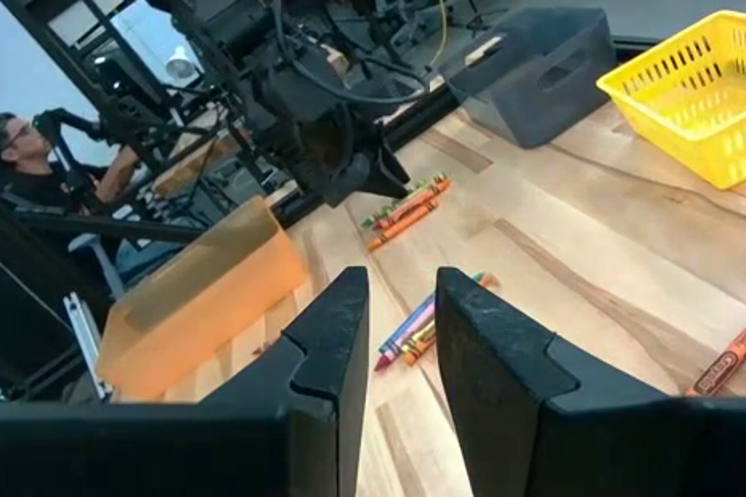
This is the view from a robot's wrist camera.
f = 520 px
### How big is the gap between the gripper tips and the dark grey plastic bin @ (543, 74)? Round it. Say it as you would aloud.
forty-five centimetres

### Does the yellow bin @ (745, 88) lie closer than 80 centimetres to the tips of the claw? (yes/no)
yes

